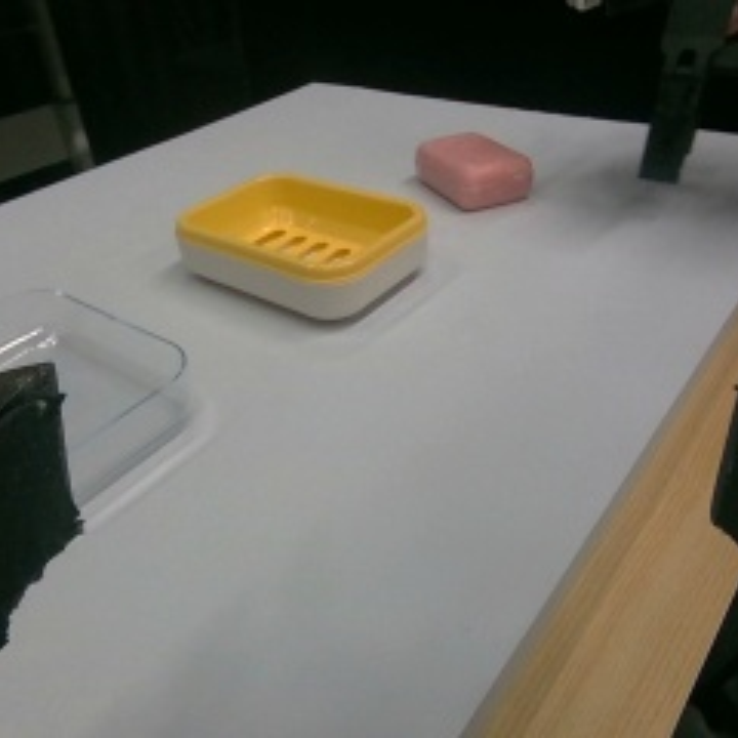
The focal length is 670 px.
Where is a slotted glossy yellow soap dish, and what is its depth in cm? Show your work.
Position in the image: (309, 241)
Edges: (181, 217), (415, 270)
Span in pixels = sqrt((415 - 181)^2 + (270 - 217)^2) = 240 px
True span ≈ 14.0 cm
Distance = focal length * true span / span in pixels = 670 * 14.0 / 240 = 39.1 cm
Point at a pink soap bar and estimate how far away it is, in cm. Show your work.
Position in the image: (472, 167)
Edges: (419, 170), (530, 170)
Span in pixels = 530 - 419 = 111 px
True span ≈ 7.7 cm
Distance = focal length * true span / span in pixels = 670 * 7.7 / 111 = 46.5 cm
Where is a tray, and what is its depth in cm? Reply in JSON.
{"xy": [118, 364], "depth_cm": 33.7}
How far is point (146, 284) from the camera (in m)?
0.405
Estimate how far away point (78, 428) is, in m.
0.298
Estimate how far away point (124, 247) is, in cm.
45.0
